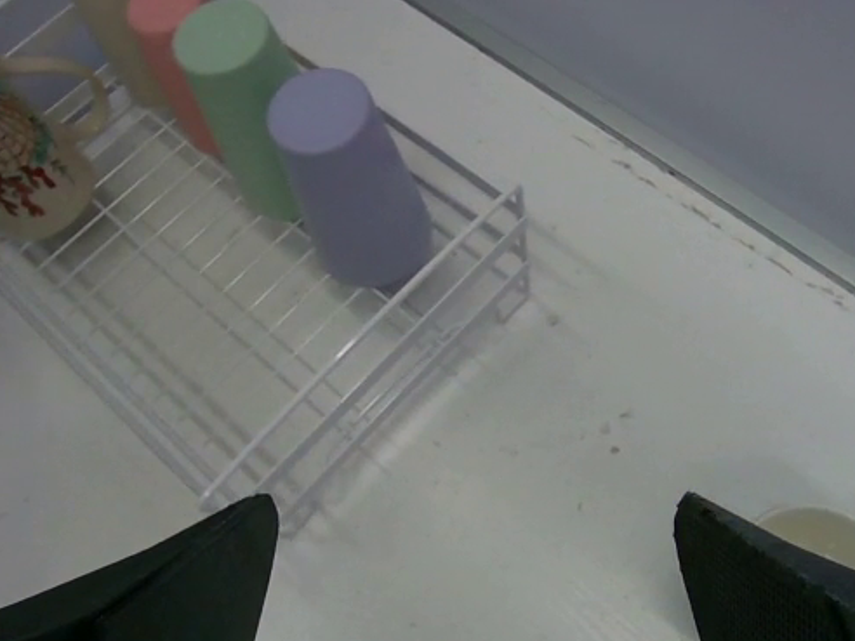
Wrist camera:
If a cursor moved straight across the picture from right to left, would it pass the green tumbler at pixel (233, 59) before the lilac tumbler at pixel (365, 212)? Answer: No
Suppose the lilac tumbler at pixel (365, 212) stays put and the green tumbler at pixel (233, 59) is blown away from it. Would the green tumbler at pixel (233, 59) drift to the right in the photo? Answer: No
